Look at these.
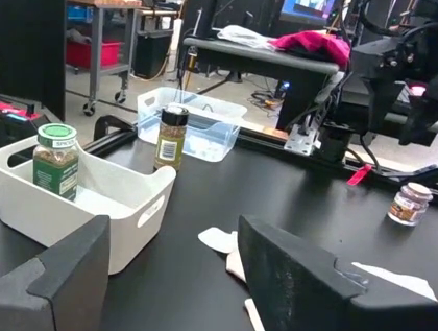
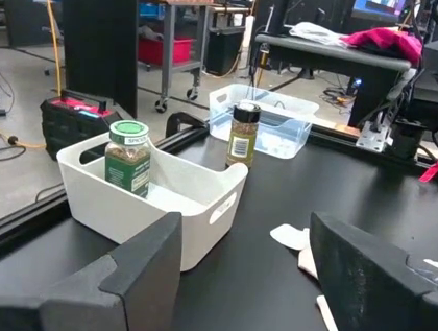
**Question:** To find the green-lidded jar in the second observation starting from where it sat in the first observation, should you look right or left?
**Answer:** right

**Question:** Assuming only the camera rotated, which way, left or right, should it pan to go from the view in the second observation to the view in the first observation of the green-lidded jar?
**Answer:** right

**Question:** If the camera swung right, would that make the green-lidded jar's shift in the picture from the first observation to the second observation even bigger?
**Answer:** no

